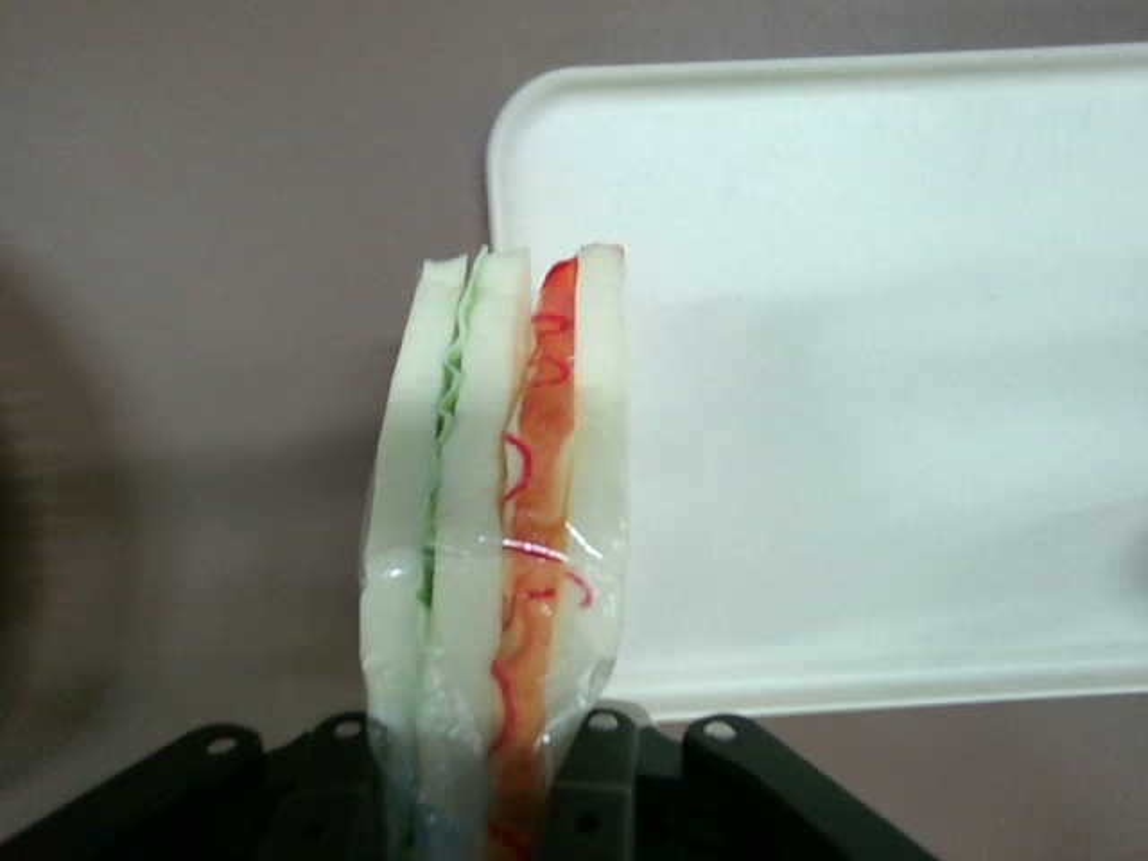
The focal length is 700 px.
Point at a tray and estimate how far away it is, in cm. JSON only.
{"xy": [861, 359], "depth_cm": 28.4}
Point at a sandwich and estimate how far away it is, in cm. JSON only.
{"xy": [503, 539], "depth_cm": 10.8}
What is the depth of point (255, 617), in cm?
30.1
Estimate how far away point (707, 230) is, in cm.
27.1
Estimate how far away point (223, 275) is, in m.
0.271
